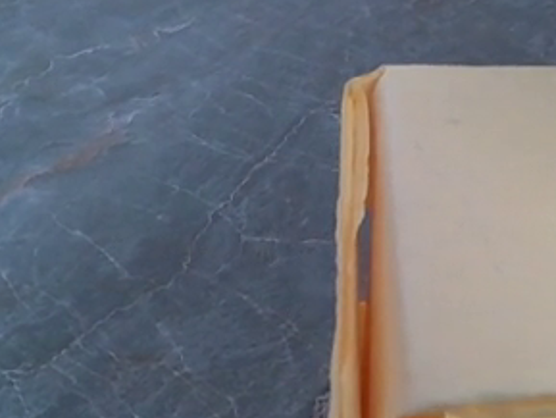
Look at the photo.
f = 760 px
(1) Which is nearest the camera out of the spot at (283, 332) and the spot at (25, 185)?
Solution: the spot at (283, 332)
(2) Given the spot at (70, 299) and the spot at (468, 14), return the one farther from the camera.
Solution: the spot at (468, 14)
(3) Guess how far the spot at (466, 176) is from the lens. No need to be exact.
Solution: about 0.06 m
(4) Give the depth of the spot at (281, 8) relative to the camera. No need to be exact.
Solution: about 0.27 m
